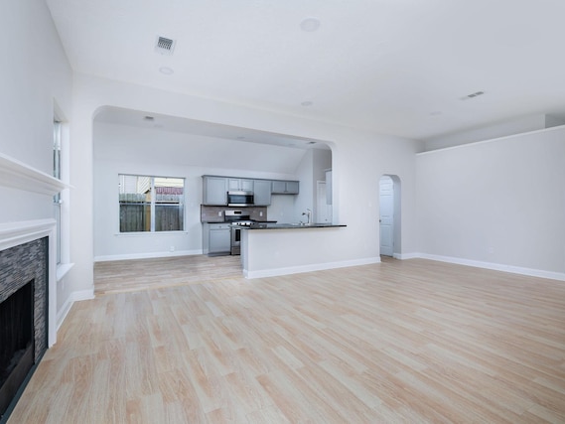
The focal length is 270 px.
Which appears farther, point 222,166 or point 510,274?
point 222,166

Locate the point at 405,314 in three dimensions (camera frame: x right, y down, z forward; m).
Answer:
(1.37, 1.15, 3.14)

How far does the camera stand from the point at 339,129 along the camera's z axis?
569cm

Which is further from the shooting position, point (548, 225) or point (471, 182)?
point (471, 182)

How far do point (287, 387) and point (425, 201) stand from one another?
6.22 meters

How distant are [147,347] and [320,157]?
22.6 ft

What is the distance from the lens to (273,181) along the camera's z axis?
8.22 metres

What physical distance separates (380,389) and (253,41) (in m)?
3.28

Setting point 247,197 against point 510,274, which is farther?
point 247,197

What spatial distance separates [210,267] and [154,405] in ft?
13.5

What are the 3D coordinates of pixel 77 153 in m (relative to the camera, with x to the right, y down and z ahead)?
(-2.64, -0.75, 3.36)

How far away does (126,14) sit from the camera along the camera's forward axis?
2.40 meters

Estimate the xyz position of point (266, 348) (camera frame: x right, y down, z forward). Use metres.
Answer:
(-0.14, 1.15, 2.30)

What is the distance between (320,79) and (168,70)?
1990 millimetres

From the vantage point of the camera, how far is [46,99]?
230 cm

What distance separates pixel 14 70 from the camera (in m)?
1.64

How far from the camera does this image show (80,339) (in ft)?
7.75

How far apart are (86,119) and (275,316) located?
3439mm

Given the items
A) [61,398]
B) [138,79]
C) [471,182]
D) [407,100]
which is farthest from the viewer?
[471,182]

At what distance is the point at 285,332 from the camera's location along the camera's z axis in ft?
8.58

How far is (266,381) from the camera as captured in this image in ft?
6.02

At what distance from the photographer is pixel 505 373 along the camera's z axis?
2.00 m

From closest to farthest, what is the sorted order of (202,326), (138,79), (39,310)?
(39,310)
(202,326)
(138,79)
